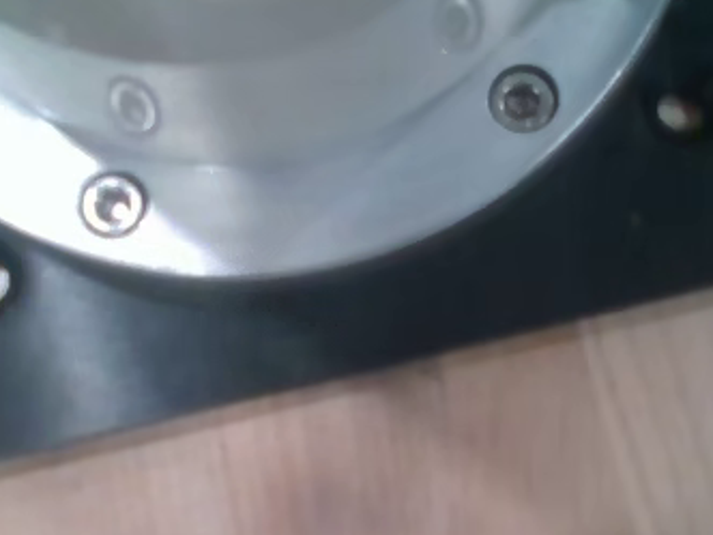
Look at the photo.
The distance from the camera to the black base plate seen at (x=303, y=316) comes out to 7 inches.
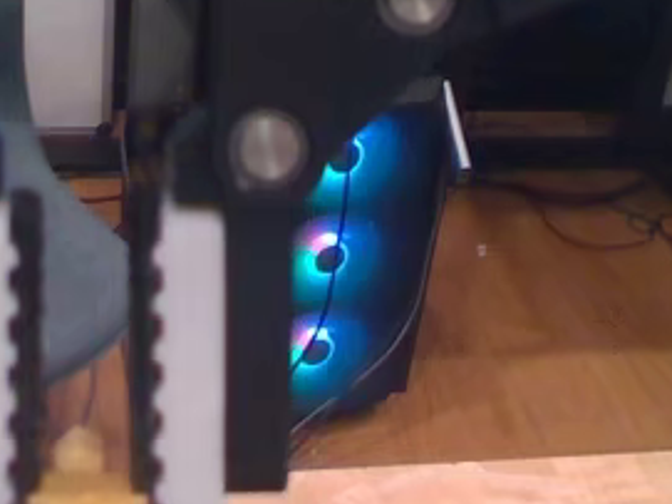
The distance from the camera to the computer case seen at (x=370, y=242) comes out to 72 inches.
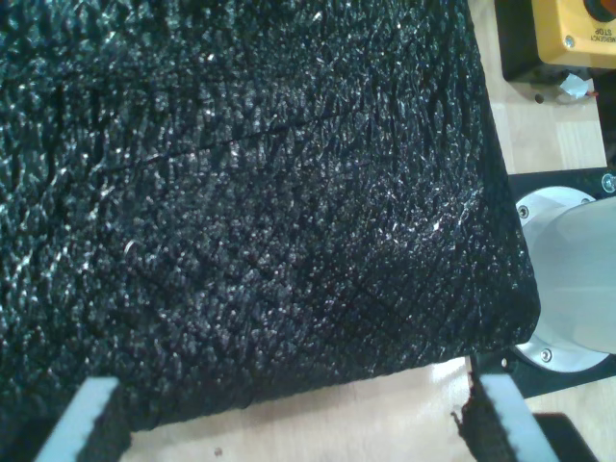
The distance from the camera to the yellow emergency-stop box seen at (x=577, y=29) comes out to 14 inches.
